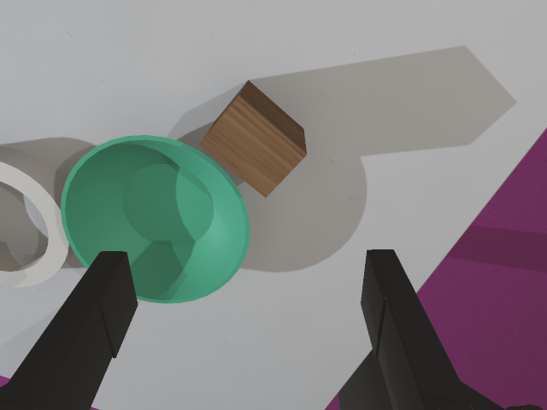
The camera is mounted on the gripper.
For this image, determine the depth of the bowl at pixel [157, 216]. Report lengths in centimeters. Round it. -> 31 cm
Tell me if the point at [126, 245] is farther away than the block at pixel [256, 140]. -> yep
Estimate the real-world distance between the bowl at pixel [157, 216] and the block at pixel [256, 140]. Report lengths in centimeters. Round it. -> 12 cm
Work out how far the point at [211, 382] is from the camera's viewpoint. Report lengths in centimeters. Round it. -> 39 cm
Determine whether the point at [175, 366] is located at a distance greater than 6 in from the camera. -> yep
